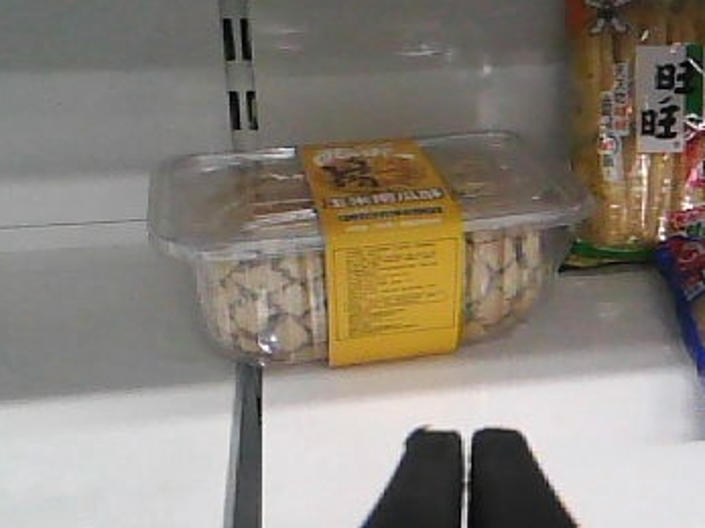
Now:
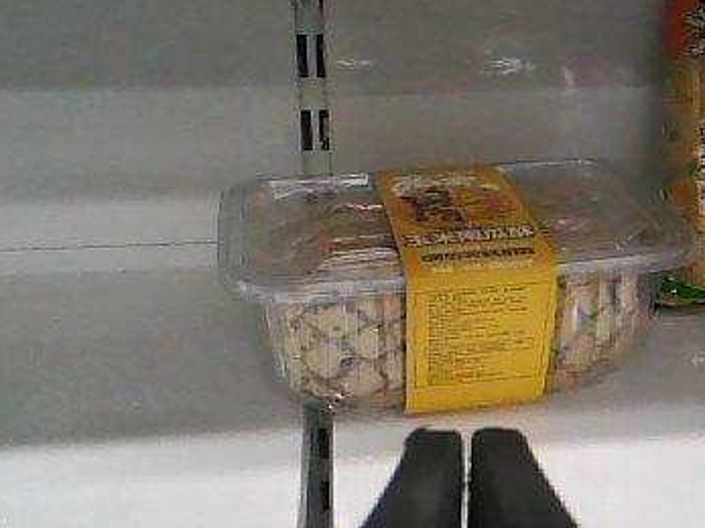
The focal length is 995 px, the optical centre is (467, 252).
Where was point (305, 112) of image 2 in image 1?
[233, 93]
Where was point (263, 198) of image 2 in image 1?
[192, 170]
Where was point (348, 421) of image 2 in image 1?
[277, 374]
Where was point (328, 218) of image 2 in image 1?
[252, 186]
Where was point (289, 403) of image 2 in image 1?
[221, 359]
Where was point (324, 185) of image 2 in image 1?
[251, 159]
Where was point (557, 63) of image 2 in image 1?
[470, 45]
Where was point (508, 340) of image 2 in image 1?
[422, 293]
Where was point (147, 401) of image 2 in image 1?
[86, 363]
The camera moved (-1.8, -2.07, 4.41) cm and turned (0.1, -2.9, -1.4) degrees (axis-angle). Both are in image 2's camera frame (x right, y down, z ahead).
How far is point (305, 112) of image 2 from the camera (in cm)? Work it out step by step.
Same point in image 1: (233, 93)
Lens distortion: small
With the camera's turn undone = (233, 93) rotated by (-0.1, 2.9, 1.4) degrees = (289, 91)
Disparity in y = 91 − 112 = -21 px
Pixels from centre = 91 − 252 = -161 px
Depth = (focal length × move down − pixels from centre × move ahead) ÷ disparity = (995 × (-2.07) − (-161) × 4.41) ÷ (-21) = (-2059.65 − (-710.01)) ÷ (-21) = -1349.64 ÷ (-21) = 64.3 cm
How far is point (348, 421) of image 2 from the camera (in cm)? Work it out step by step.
Same point in image 1: (277, 374)
Lens distortion: small
With the camera's turn undone = (277, 374) rotated by (-0.1, 2.9, 1.4) degrees = (326, 371)
Disparity in y = 371 − 421 = -50 px
Pixels from centre = 371 − 252 = 119 px
Depth = (focal length × move down − pixels from centre × move ahead) ÷ disparity = (995 × (-2.07) − 119 × 4.41) ÷ (-50) = (-2059.65 − 524.79) ÷ (-50) = -2584.44 ÷ (-50) = 51.7 cm
